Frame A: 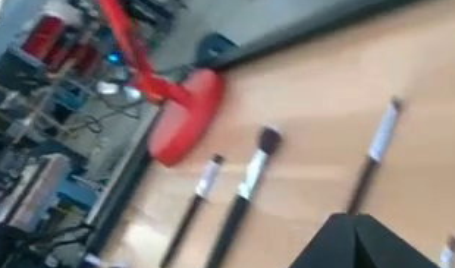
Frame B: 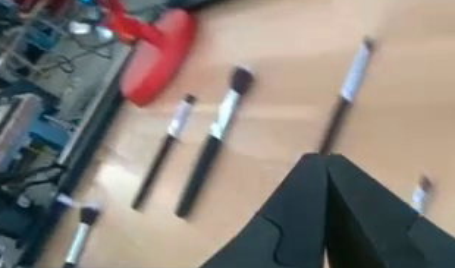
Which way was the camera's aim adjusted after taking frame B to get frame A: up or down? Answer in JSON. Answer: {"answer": "up"}
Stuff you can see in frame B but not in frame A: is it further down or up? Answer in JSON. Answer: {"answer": "down"}
